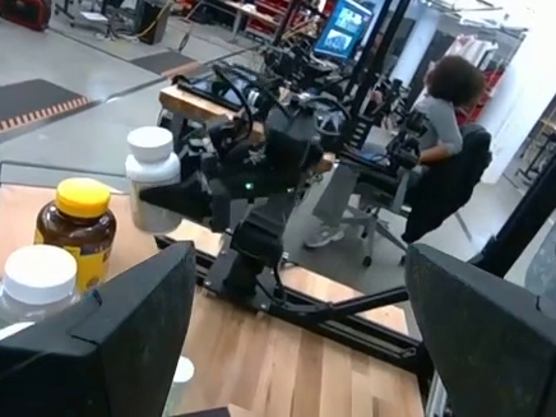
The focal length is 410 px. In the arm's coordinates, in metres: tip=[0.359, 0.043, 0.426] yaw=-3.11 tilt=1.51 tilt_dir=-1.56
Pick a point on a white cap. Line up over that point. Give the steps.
White cap: at (41, 265)
Where the gripper would land: below the picture
Gap right in the picture ≈ -0.137 m
Gap up in the picture ≈ 0.172 m
Picture right, in the arm's axes = (cos(yaw), sin(yaw)) = (cos(-3.11), sin(-3.11)) = (-1.000, -0.032)
Picture up, in the arm's axes = (-sin(yaw), cos(yaw)) = (0.032, -1.000)
Move = gap right · picture right + gap up · picture up = -0.137 · (-1.000, -0.032) + 0.172 · (0.032, -1.000) = (0.143, -0.168) m
New position = tip + move = (0.359, 0.043) + (0.143, -0.168) = (0.502, -0.125) m
Distance to move = √(0.143² + (-0.168)²) = 0.221 m
Lined up to begin with (within 0.02 m)? 0.221 ≥ 0.02, so no
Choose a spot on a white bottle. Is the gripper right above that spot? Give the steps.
White bottle: at (151, 163)
Where the gripper would land: below the picture
Gap right in the picture ≈ -0.109 m
Gap up in the picture ≈ 0.369 m
Picture right, in the arm's axes = (cos(yaw), sin(yaw)) = (cos(-3.11), sin(-3.11)) = (-1.000, -0.032)
Picture up, in the arm's axes = (-sin(yaw), cos(yaw)) = (0.032, -1.000)
Move = gap right · picture right + gap up · picture up = -0.109 · (-1.000, -0.032) + 0.369 · (0.032, -1.000) = (0.121, -0.366) m
New position = tip + move = (0.359, 0.043) + (0.121, -0.366) = (0.480, -0.323) m
Distance to move = √(0.121² + (-0.366)²) = 0.385 m
Lined up (within 0.02 m)? 0.385 ≥ 0.02, so no
